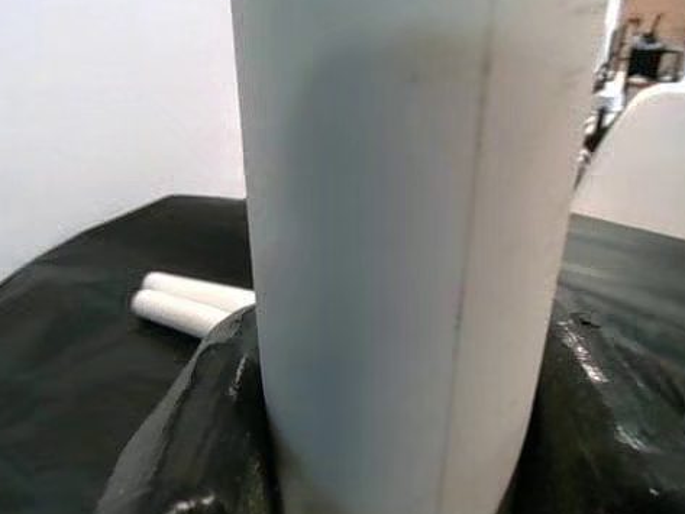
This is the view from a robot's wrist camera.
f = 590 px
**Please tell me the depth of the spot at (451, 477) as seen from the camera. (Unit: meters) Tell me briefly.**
The distance from the camera to the spot at (451, 477) is 0.064 meters.

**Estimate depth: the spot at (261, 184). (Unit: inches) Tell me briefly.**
The camera is separated from the spot at (261, 184) by 2.4 inches.

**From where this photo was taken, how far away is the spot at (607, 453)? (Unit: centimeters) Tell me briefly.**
Relative to the camera, the spot at (607, 453) sits at a depth of 5.9 centimeters.

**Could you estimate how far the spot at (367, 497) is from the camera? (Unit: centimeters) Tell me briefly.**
The camera sees the spot at (367, 497) at a depth of 6.5 centimeters.

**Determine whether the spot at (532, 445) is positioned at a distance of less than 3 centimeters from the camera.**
no

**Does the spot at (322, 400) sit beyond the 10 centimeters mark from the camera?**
no

